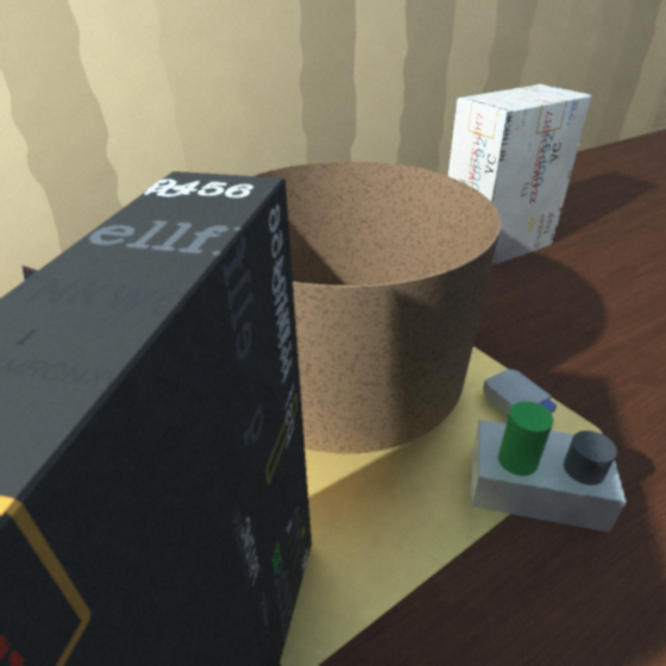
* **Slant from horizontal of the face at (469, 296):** 89°
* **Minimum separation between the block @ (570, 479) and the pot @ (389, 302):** 1.1 inches
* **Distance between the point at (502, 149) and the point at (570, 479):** 12.0 inches
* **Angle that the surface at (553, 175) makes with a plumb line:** 0°
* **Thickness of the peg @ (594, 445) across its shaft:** 0.9 inches
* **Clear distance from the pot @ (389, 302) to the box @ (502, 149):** 4.2 inches
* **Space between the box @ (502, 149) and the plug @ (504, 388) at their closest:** 6.8 inches
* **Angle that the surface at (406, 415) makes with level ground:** 88°
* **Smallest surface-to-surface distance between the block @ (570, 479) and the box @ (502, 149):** 9.8 inches
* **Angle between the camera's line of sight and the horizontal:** 37°
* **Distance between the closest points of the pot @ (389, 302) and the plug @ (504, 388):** 0.5 inches
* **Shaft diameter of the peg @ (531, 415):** 0.9 inches
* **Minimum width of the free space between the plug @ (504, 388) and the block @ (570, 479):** 1.0 inches
